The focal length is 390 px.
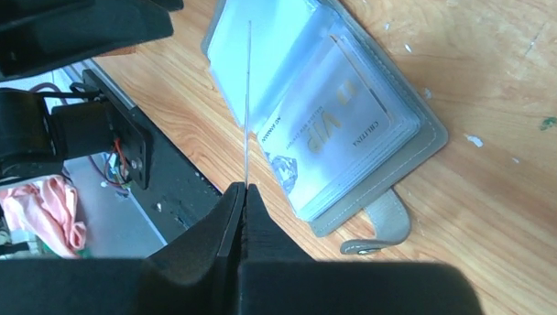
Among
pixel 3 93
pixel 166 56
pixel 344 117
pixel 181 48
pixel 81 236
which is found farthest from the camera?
pixel 81 236

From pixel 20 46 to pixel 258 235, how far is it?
0.511 feet

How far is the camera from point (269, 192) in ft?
0.88

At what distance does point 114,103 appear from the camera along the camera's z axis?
0.44 meters

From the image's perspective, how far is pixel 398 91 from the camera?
168 millimetres

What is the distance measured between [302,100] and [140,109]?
10.34 inches

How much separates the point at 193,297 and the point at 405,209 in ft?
0.52

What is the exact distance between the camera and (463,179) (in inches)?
6.47

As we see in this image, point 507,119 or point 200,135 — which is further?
point 200,135

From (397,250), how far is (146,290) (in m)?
0.18

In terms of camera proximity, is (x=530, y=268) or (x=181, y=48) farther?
(x=181, y=48)

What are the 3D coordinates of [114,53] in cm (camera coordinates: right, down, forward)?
(-17.9, -11.4, 41.7)

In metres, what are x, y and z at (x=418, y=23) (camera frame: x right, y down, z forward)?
(0.057, -0.055, 0.162)

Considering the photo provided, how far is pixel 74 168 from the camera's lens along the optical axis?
69.9cm

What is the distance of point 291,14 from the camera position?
19.6 cm

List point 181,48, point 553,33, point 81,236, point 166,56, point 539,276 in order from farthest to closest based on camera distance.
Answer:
point 81,236, point 166,56, point 181,48, point 539,276, point 553,33

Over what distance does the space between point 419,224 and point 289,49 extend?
107 millimetres

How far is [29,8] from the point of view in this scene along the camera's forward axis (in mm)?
163

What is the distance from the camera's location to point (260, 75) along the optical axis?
0.23 meters

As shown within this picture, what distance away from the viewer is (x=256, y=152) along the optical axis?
26.9 centimetres

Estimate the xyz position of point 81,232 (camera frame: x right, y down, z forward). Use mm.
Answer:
(-374, 142, 735)

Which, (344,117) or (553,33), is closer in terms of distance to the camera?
(553,33)

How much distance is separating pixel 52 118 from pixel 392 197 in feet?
1.21
